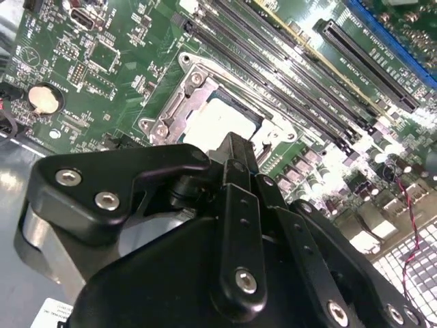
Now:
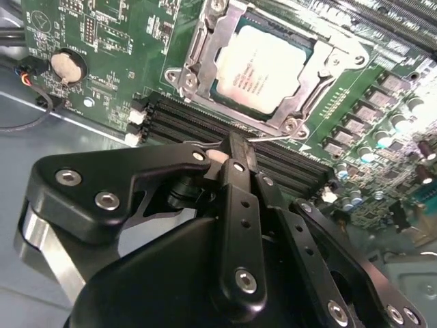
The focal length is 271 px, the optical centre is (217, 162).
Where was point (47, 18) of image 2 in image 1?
[38, 55]
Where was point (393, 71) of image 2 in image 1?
[312, 147]
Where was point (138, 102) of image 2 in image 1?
[111, 141]
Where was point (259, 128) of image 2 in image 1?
hidden
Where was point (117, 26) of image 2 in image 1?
[106, 76]
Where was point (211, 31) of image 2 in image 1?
[187, 97]
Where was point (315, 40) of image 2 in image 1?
[263, 118]
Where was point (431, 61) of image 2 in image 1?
[334, 145]
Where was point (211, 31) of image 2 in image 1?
[187, 96]
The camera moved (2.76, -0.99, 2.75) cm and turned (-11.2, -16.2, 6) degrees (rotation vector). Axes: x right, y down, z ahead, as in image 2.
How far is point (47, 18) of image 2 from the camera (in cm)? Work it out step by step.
Same point in image 1: (38, 55)
Lens distortion: small
With the camera's turn undone = (38, 55) rotated by (11.2, 16.2, -6) degrees = (111, 24)
Parallax in x = 111 − 47 = 64 px
Pixels from centre = 111 − 217 = -106 px
Depth = (focal length × move right − pixels from centre × move ahead) / parallax = (271 × 2.76 − (-106) × 2.75) / 64 = (747.96 − (-291.5)) / 64 = 1039.46 / 64 = 16.2 cm
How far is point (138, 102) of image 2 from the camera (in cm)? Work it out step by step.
Same point in image 1: (111, 141)
Lens distortion: small
With the camera's turn undone = (111, 141) rotated by (11.2, 16.2, -6) degrees = (187, 96)
Parallax in x = 187 − 138 = 49 px
Pixels from centre = 187 − 217 = -30 px
Depth = (focal length × move right − pixels from centre × move ahead) / parallax = (271 × 2.76 − (-30) × 2.75) / 49 = (747.96 − (-82.5)) / 49 = 830.46 / 49 = 16.9 cm
